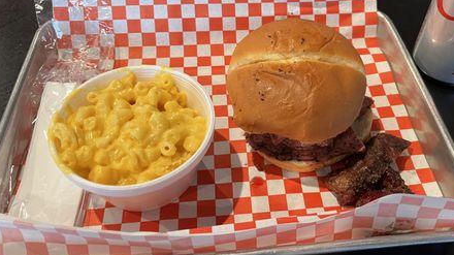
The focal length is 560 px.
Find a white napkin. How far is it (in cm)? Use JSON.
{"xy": [44, 172], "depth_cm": 40.9}
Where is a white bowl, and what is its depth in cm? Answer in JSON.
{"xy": [163, 183], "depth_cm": 36.7}
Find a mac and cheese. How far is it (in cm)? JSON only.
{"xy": [129, 131], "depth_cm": 37.9}
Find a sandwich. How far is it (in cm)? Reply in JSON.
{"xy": [299, 94], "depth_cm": 39.0}
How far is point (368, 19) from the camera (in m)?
0.521
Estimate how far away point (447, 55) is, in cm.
46.6
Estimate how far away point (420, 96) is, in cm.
45.1
